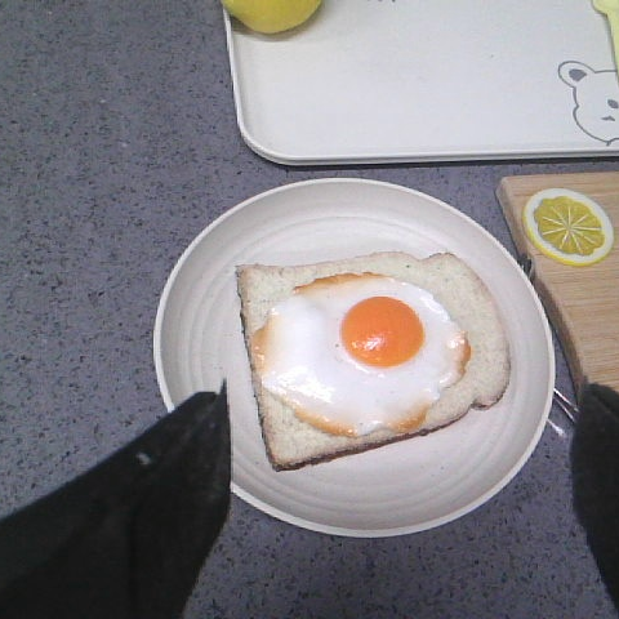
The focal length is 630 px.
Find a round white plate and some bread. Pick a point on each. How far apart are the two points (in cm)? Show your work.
Round white plate: pixel (405, 486), depth ≈ 29.5 cm
Bread: pixel (297, 444), depth ≈ 28.6 cm
Offset in the image plane ≈ 5.4 cm
Depth offset = 29.5 - 28.6 = 0.9 cm
Total distance = √(offset in the image plane² + depth offset²) = √(5.4² + 0.9²) = 5.5 cm
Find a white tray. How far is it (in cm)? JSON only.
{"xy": [382, 80], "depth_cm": 46.2}
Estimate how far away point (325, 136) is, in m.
0.419
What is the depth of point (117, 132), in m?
0.388
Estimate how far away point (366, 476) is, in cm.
29.7
